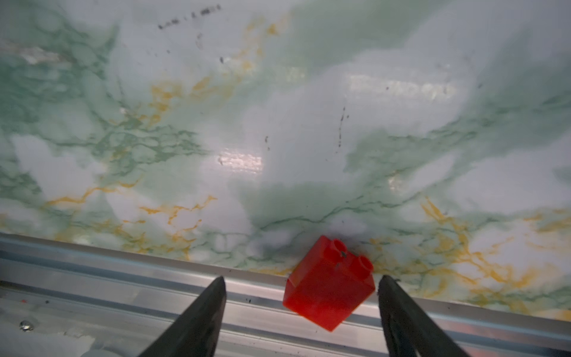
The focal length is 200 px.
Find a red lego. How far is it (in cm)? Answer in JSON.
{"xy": [330, 284], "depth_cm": 9.8}
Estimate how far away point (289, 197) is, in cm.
10.0
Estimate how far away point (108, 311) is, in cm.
14.9
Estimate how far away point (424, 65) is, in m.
0.075
